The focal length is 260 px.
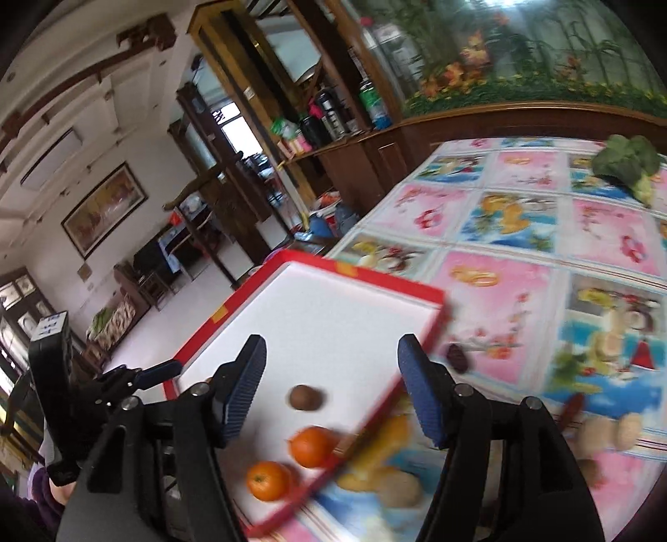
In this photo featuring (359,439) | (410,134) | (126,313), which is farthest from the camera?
(126,313)

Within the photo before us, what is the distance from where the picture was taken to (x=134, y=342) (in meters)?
2.758

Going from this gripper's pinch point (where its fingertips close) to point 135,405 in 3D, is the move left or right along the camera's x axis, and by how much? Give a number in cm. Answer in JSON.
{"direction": "left", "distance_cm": 6.8}

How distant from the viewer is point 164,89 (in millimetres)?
2542

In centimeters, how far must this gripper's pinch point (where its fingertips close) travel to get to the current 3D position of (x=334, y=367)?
9.9

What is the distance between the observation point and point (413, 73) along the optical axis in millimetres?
987

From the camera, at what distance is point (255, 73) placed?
5.026 ft

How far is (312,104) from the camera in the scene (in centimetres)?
161.8

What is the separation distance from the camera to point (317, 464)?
13.7 cm

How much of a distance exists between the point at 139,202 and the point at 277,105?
141.37 inches

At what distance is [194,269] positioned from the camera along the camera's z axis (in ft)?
11.411

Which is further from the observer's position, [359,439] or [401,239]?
[401,239]

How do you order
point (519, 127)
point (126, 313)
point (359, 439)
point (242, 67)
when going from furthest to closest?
point (126, 313), point (242, 67), point (519, 127), point (359, 439)

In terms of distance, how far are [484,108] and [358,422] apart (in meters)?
1.255

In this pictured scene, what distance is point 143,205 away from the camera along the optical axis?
364.0cm

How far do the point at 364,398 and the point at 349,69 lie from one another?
1.669 meters

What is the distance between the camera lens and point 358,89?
1.246m

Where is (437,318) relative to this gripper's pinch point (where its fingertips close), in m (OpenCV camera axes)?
(0.081, -0.003, 0.055)

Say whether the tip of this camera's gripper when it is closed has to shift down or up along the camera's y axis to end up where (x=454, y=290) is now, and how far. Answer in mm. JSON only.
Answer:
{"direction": "up", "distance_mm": 21}

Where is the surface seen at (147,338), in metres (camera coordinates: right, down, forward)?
(-2.311, 0.808, 2.564)

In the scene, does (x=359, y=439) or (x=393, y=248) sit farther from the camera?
(x=393, y=248)

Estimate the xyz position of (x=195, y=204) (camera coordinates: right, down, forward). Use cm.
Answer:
(-196.4, -102.7, 326.4)

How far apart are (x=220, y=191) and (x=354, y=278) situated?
1.000 metres

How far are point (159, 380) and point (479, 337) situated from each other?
27.8cm

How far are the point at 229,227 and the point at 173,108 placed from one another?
378.5 cm

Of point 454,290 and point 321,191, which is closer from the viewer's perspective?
point 454,290

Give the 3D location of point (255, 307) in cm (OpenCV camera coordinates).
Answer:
(-10.4, 4.5, 34.1)
